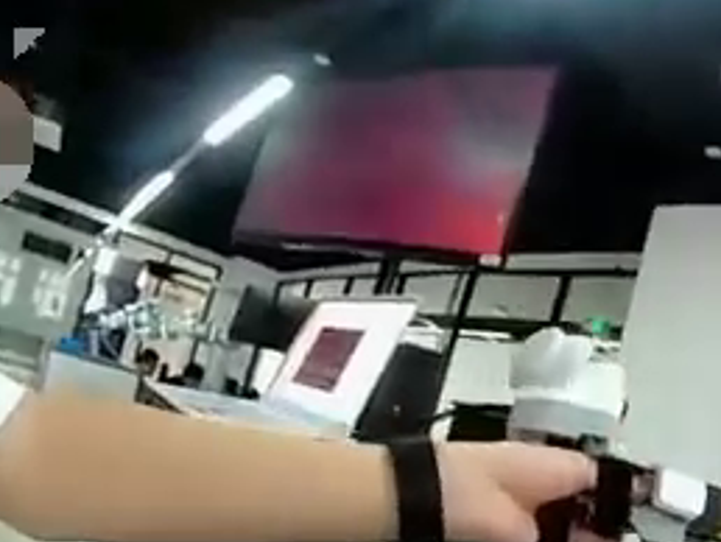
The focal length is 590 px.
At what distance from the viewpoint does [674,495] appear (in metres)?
0.266

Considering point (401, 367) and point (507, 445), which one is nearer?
point (507, 445)

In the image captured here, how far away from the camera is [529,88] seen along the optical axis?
880mm

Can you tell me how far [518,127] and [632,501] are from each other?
0.681 m

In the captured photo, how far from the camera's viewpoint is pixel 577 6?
2283 mm

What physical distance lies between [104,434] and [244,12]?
3.359 meters

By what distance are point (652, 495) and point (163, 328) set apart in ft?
14.636

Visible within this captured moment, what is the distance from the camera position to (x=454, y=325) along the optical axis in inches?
202.74

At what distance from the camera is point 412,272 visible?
5.942 m

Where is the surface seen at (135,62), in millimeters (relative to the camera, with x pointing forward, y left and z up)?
(3922, 1717, 1577)

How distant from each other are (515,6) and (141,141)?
3916 millimetres

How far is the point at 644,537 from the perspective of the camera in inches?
10.91

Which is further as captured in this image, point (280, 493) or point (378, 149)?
point (378, 149)

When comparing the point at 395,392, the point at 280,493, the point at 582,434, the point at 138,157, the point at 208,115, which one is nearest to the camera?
the point at 280,493

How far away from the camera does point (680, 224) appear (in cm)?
302.1

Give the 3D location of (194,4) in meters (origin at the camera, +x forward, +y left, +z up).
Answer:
(3.184, 1.088, 1.613)

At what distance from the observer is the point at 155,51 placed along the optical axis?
374.7 centimetres

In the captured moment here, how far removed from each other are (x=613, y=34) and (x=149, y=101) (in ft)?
11.534

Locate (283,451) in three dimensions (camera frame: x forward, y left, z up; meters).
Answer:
(0.291, 0.042, -0.088)

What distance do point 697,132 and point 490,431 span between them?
2356 mm

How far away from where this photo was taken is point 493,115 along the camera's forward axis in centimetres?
89.4

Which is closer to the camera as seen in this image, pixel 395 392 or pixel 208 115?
pixel 395 392

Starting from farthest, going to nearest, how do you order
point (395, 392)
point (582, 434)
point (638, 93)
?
point (395, 392)
point (638, 93)
point (582, 434)
